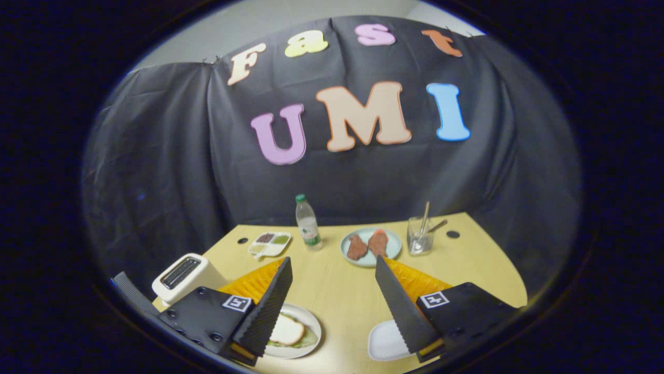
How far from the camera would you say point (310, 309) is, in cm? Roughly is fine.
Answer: 31 cm
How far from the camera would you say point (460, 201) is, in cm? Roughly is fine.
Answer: 66 cm
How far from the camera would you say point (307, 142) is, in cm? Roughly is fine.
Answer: 71 cm
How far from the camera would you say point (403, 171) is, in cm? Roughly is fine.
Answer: 69 cm
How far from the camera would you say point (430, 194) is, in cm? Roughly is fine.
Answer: 69 cm
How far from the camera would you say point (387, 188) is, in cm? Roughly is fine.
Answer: 72 cm
